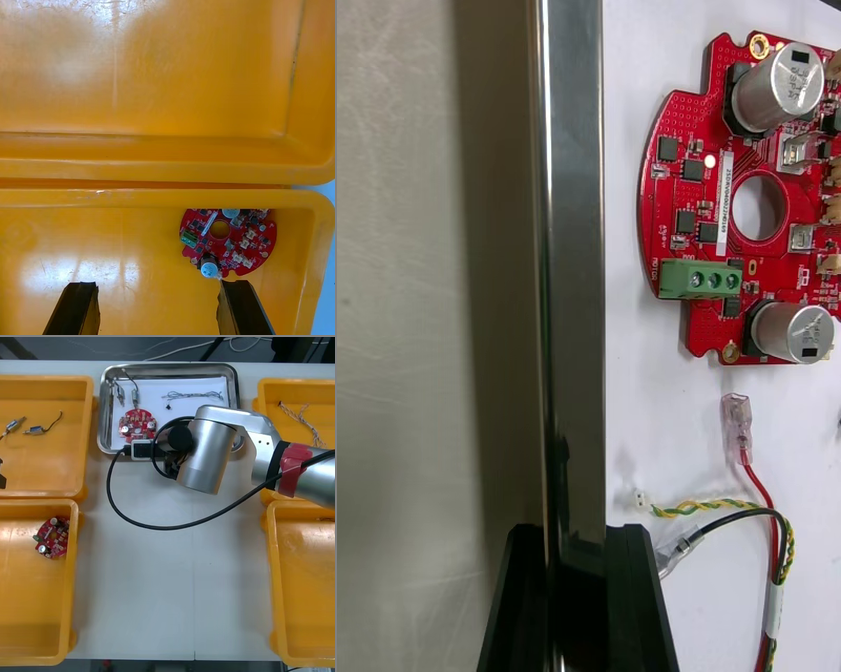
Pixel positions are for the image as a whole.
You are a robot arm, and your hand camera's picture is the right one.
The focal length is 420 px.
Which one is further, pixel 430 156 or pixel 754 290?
pixel 754 290

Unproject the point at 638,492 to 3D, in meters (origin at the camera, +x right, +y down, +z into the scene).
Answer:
(0.019, 0.051, 0.133)

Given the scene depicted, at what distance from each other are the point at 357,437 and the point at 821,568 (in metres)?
0.196

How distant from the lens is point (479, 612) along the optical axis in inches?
4.19

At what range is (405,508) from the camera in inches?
3.69

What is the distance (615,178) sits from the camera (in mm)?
116

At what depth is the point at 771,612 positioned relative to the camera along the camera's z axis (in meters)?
0.169

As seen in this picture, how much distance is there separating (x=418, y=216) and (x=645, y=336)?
72 mm

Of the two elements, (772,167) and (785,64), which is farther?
(772,167)

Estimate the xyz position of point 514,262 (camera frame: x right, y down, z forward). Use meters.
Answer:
(-0.016, -0.017, 0.098)

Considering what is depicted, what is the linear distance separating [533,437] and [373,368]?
42 millimetres

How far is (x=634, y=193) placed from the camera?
0.119 m

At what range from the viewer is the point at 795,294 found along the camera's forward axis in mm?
139

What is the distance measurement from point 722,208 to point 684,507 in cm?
10.1

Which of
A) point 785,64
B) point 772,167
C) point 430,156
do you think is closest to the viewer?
point 430,156

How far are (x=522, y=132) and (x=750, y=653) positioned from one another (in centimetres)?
21.0

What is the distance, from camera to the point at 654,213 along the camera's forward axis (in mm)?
120

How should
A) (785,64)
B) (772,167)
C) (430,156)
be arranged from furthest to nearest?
(772,167) → (785,64) → (430,156)

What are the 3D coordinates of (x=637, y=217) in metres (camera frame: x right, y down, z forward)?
(0.017, -0.034, 0.120)

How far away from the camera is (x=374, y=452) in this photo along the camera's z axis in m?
0.089

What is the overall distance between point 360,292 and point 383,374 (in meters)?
0.018

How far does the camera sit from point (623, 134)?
0.376ft

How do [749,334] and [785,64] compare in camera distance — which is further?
[749,334]
